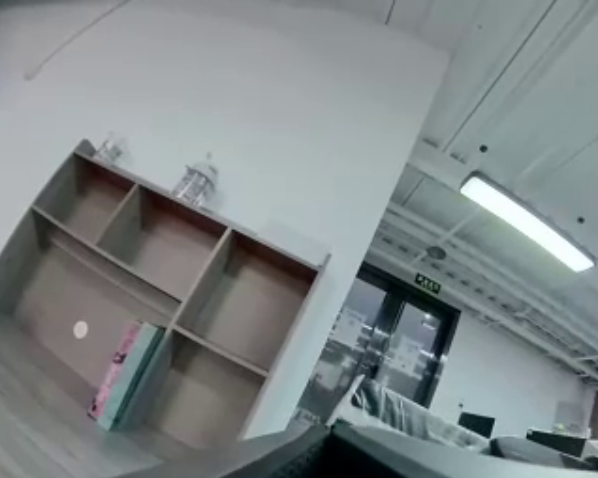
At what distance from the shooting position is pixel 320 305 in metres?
0.77

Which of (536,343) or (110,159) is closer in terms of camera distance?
(110,159)

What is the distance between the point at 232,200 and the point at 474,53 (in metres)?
1.61

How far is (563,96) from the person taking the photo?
1215mm

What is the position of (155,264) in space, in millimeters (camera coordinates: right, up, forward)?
(-417, -63, 785)

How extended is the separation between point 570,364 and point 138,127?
5.40 metres

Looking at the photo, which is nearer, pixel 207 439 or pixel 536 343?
pixel 207 439

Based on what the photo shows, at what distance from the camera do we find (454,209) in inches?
95.10

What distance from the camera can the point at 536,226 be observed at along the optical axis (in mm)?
1485

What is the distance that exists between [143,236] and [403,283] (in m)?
3.43

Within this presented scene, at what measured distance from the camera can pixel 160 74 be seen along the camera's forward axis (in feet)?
3.71

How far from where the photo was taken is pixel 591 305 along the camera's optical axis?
2.13 m

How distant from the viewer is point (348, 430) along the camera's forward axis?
0.09m

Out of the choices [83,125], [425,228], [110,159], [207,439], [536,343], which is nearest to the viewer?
[207,439]

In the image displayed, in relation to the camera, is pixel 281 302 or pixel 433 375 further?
pixel 433 375

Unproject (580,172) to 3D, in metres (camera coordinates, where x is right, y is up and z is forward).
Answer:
(1.914, 0.563, 1.451)

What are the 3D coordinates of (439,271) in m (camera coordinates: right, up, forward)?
(1.748, -0.374, 3.270)

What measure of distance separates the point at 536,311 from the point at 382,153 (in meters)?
3.32

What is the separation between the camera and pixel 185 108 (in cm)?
104.2

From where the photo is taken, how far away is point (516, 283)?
2.46m

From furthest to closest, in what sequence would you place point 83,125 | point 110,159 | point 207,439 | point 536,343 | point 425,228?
point 536,343
point 425,228
point 83,125
point 110,159
point 207,439

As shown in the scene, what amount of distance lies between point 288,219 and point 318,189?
149 mm

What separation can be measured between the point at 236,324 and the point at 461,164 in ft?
6.83
